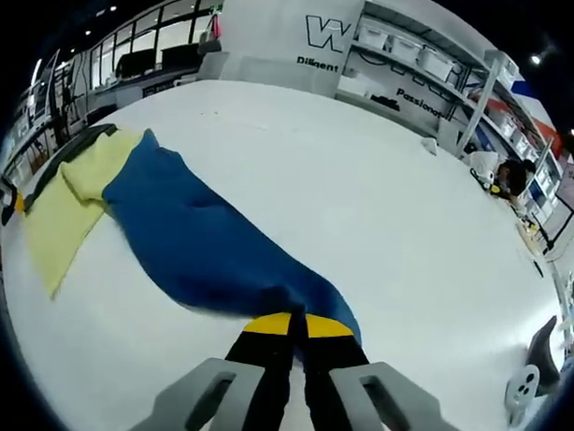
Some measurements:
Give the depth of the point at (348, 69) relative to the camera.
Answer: Its depth is about 1.620 m.
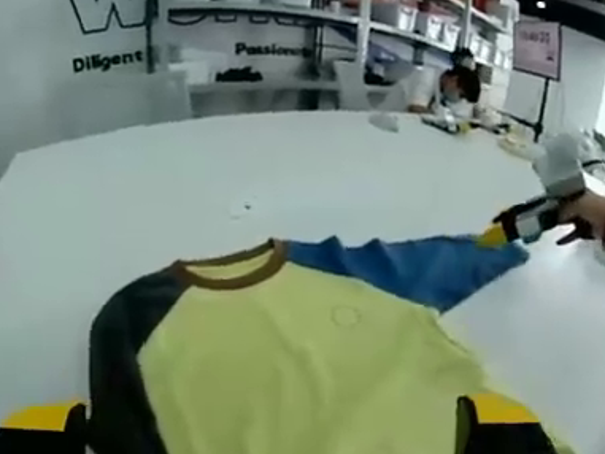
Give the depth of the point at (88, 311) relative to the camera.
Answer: Its depth is about 0.218 m.
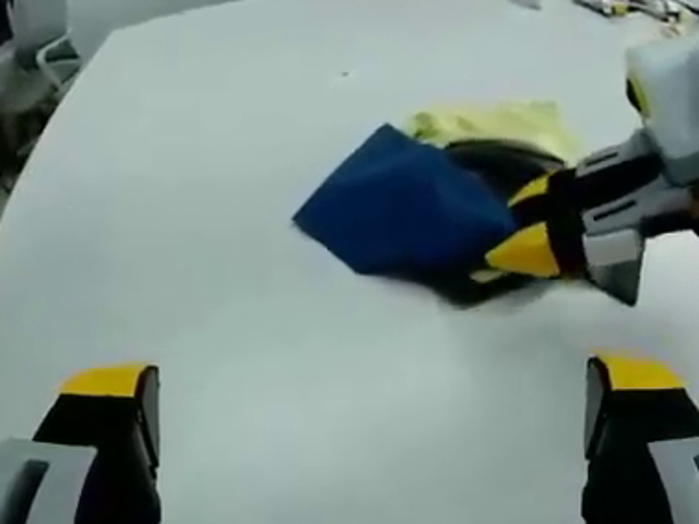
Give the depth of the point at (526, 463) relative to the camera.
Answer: Its depth is about 0.199 m.
